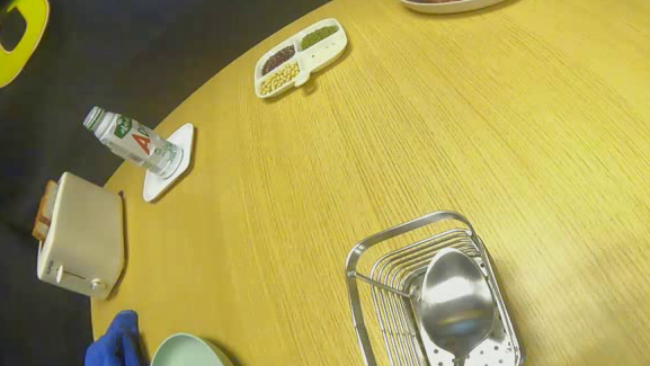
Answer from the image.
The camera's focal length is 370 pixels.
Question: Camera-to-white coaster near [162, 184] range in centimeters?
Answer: roughly 61.6 centimetres

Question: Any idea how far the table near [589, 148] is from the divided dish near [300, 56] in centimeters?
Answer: roughly 45.1 centimetres

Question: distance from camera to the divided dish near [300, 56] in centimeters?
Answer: roughly 56.0 centimetres

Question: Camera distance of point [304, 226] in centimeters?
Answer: roughly 36.9 centimetres

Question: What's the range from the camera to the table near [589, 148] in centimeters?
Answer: roughly 23.9 centimetres

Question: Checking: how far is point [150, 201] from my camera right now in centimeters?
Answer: roughly 62.2 centimetres

